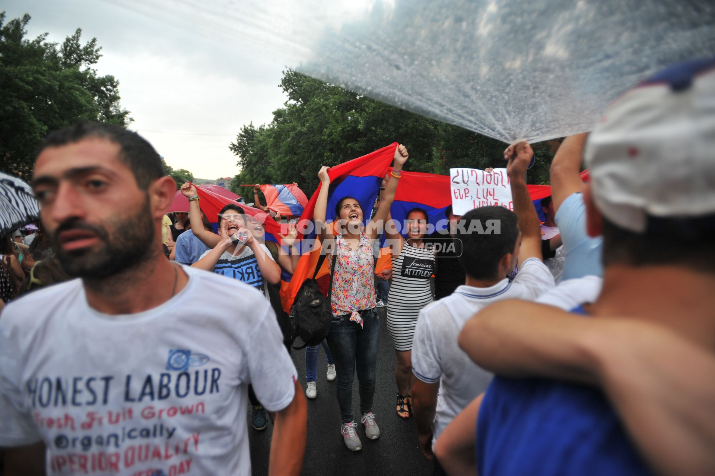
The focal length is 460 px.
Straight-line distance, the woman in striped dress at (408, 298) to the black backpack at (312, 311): 0.70 metres.
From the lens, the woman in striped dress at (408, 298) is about 3.21 metres away.
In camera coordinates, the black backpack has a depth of 2.92 metres.
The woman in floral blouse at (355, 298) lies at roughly 2.97 metres from the camera.
